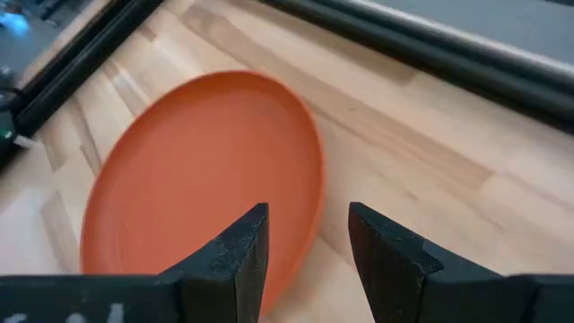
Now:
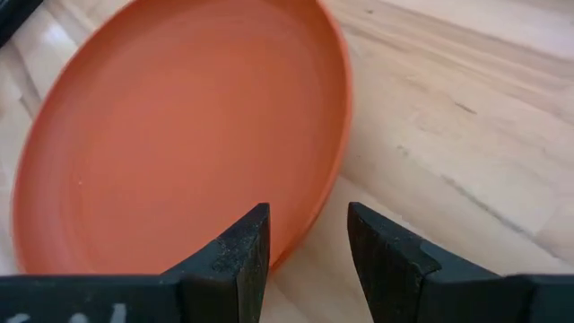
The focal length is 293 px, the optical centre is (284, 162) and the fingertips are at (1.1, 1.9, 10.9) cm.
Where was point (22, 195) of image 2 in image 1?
[87, 238]
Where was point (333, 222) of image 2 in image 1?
[313, 273]
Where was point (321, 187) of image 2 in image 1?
[304, 239]
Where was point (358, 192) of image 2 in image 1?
[332, 253]
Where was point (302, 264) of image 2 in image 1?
[289, 304]
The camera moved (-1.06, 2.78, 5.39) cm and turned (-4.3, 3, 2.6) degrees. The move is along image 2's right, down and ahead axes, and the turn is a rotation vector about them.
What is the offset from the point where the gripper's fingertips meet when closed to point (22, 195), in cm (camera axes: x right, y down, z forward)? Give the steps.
Same point in image 1: (87, 238)
Lens distortion: small
Without the rotation = (87, 238) rotated by (4.3, -3, -2.6) degrees = (71, 227)
Parallax in x = 71 − 22 = 49 px
Pixels from centre = 71 − 284 = -213 px
Depth = (focal length × move right − pixels from centre × move ahead) / parallax = (293 × (-1.06) − (-213) × 5.39) / 49 = (-310.58 − (-1148.07)) / 49 = 837.49 / 49 = 17.1 cm
Right of the camera ≈ -15.5 cm
Down from the camera ≈ 2.0 cm
From the fingertips = (right, down, depth) − fingertips = (-15.5, 2.0, 17.1) − (1.1, 1.9, 10.9) = (-16.6, 0.1, 6.2) cm
Is that point where the fingertips would close? no
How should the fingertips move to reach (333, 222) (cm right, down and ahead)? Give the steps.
Same point in image 1: (313, 273)
Lens distortion: small
Without the rotation = (313, 273) rotated by (4.3, -3, -2.6) degrees = (301, 247)
Parallax in x = 301 − 333 = -32 px
Pixels from centre = 301 − 284 = 17 px
Depth = (focal length × move right − pixels from centre × move ahead) / parallax = (293 × (-1.06) − 17 × 5.39) / (-32) = (-310.58 − 91.63) / (-32) = -402.21 / (-32) = 12.6 cm
Right of the camera = (x − centre x) × depth / focal length = (333 − 284) × 12.6 / 293 = 2.1 cm
Down from the camera = (y − centre y) × depth / focal length = (222 − 162) × 12.6 / 293 = 2.6 cm
From the fingertips = (right, down, depth) − fingertips = (2.1, 2.6, 12.6) − (1.1, 1.9, 10.9) = (1.0, 0.7, 1.7) cm
Is that point where the fingertips would close? maybe
